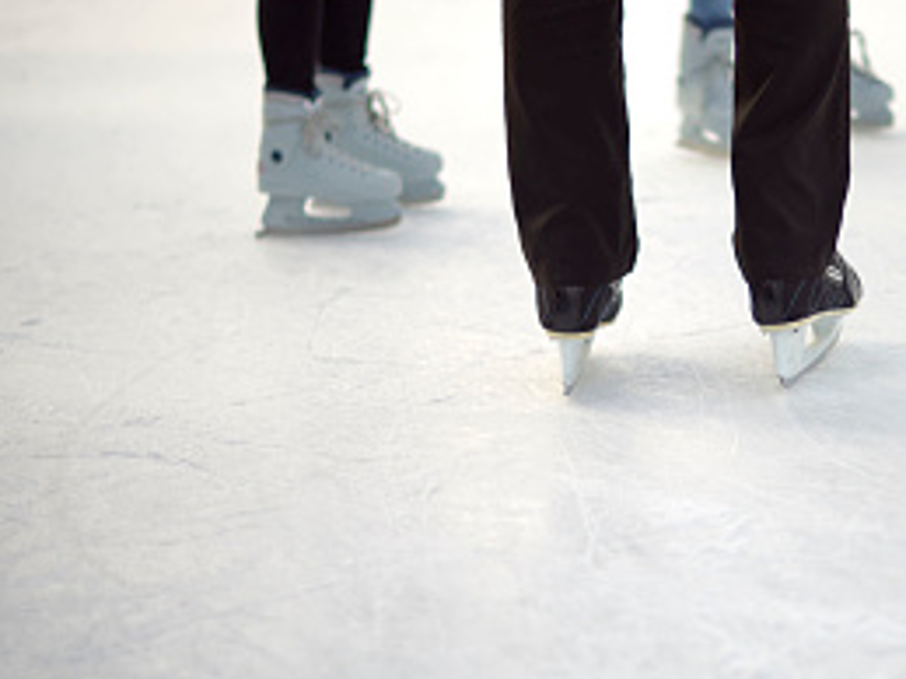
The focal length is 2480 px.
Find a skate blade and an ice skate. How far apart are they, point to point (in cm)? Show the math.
Skate blade: at (323, 218), depth ~ 468.8 cm
Ice skate: at (316, 176), depth ~ 461.3 cm
Difference across the image ~ 7.5 cm
Depth difference = 468.8 - 461.3 = 7.5 cm
Straight-line distance = sqrt(difference across the image**2 + depth difference**2) = sqrt(7.5**2 + 7.5**2) = 10.6 cm
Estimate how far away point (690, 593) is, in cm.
325.4
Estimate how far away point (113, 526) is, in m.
3.507
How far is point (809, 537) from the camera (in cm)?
335.4
